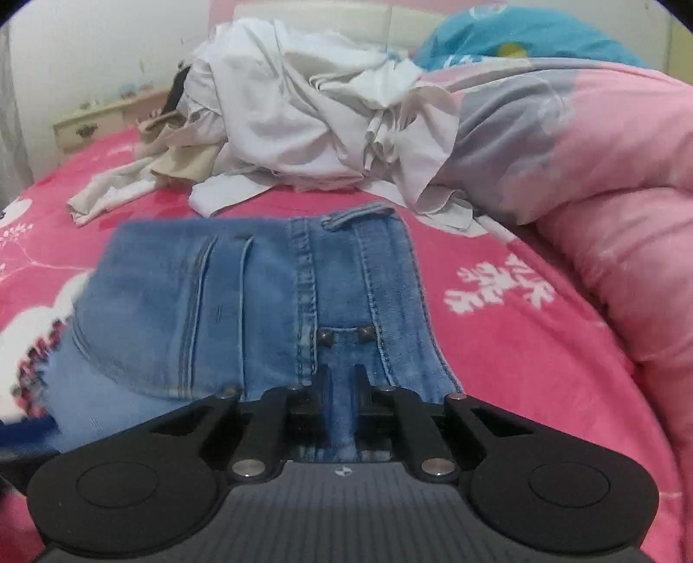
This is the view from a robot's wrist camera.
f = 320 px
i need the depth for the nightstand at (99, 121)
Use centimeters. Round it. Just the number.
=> 85
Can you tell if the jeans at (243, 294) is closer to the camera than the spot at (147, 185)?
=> yes
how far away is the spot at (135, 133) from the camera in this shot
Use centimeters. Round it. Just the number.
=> 61
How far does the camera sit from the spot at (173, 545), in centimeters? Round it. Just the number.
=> 3
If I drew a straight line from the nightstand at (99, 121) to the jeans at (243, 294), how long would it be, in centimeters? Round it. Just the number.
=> 133
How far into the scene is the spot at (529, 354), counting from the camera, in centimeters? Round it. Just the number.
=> 21
